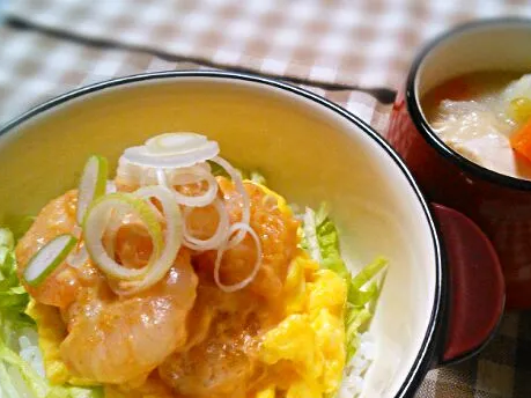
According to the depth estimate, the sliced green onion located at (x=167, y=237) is 30.8 cm from the camera.
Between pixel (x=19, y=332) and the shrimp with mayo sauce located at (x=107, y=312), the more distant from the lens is pixel (x=19, y=332).
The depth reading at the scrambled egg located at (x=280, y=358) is 32.6 cm.
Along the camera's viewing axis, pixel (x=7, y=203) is 35.8 cm out.
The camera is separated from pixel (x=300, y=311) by 34.1 cm.
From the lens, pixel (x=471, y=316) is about 30.9 cm away.
